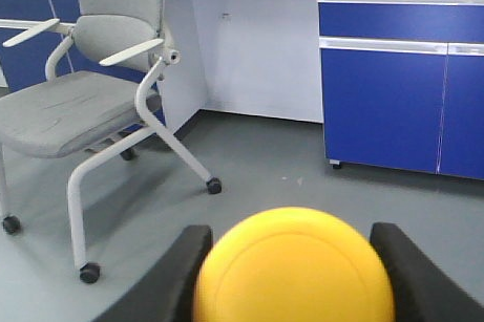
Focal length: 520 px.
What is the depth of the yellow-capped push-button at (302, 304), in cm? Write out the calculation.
True size ≈ 3.6 cm
Edges: (194, 304), (394, 304)
Apparent size = 394 - 194 = 200 px
Distance from the camera = focal length · true size / apparent size = 520 · 3.6 / 200 = 9.4 cm
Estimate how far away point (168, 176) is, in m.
2.03
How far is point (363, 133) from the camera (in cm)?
177.6
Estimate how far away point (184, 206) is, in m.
1.85
